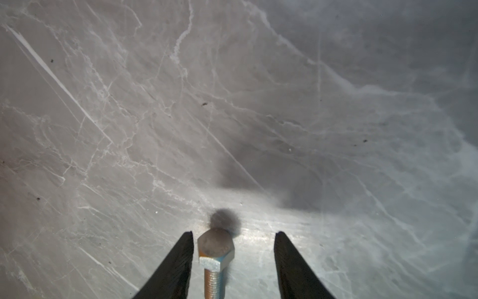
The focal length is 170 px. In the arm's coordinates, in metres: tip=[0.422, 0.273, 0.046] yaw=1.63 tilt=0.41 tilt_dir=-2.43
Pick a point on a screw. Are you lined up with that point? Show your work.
Screw: pixel (216, 255)
Spot straight below the gripper: (241, 214)
Error right in the picture ≈ -0.011 m
Error up in the picture ≈ -0.016 m
Picture right, in the arm's axes = (cos(yaw), sin(yaw)) = (cos(1.63), sin(1.63)) = (-0.059, 0.998)
Picture up, in the arm's axes = (-sin(yaw), cos(yaw)) = (-0.998, -0.059)
Move = error right · picture right + error up · picture up = -0.011 · (-0.059, 0.998) + (-0.016) · (-0.998, -0.059) = (0.017, -0.010) m
Target = tip + move = (0.422, 0.273) + (0.017, -0.010) = (0.439, 0.263) m
Length of the move = √(0.017² + (-0.010)²) = 0.01972 m
Lined up (within 0.02 m)? 0.01972 < 0.02, so yes
